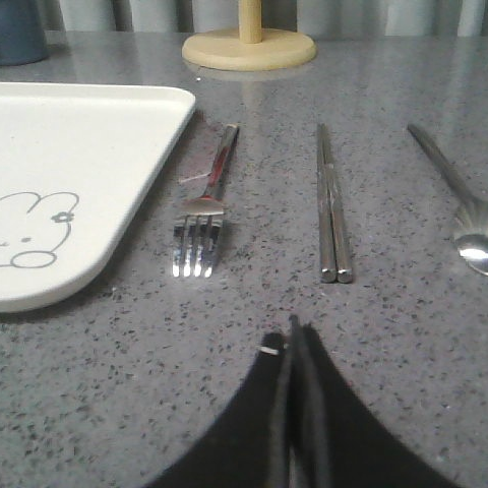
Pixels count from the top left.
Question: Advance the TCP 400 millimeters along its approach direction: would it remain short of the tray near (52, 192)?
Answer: no

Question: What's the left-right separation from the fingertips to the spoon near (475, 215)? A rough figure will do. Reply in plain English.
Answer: Best guess: 100 millimeters right.

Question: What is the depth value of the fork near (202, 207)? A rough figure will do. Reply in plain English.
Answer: It's 251 millimeters away.

